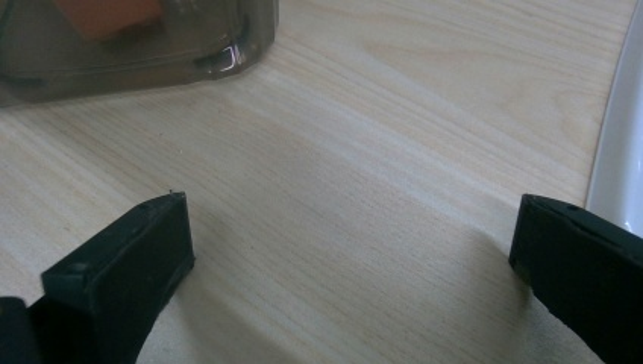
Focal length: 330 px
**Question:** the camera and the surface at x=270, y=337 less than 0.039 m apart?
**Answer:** no

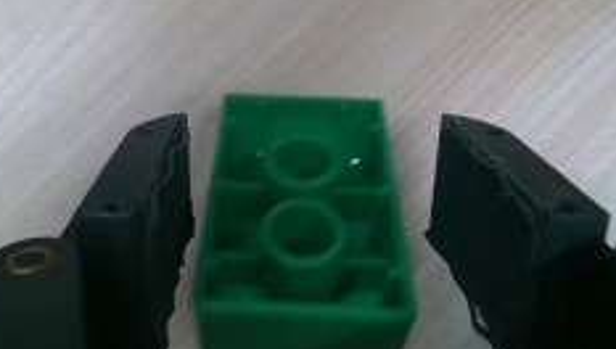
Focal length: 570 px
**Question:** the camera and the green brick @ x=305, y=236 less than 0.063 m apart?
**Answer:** no

